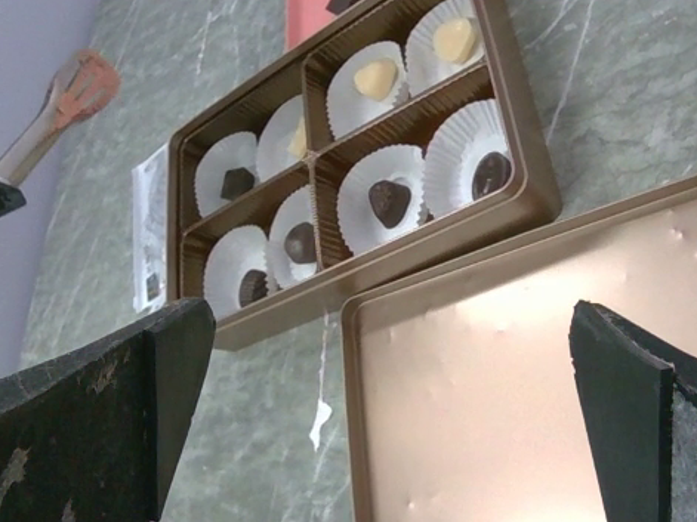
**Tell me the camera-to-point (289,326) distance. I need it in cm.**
51.5 cm

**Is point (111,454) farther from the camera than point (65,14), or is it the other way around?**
point (65,14)

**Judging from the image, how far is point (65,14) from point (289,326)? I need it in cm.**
67.3 cm

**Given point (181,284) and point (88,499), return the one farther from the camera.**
point (181,284)

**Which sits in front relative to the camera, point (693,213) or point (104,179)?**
point (693,213)

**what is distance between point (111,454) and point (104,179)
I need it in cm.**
74.5 cm

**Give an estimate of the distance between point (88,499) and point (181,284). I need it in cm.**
46.2 cm

